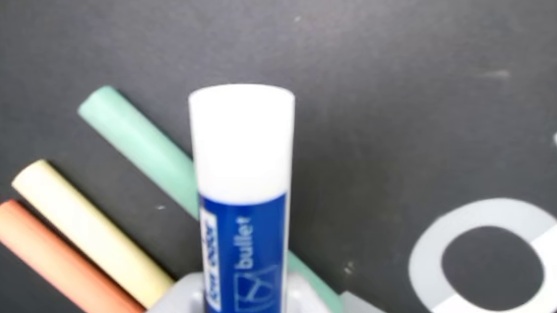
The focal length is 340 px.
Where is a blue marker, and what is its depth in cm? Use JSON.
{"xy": [242, 122], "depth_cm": 5.4}
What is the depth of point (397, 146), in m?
0.080
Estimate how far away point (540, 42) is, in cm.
7.0
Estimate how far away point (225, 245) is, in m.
0.062
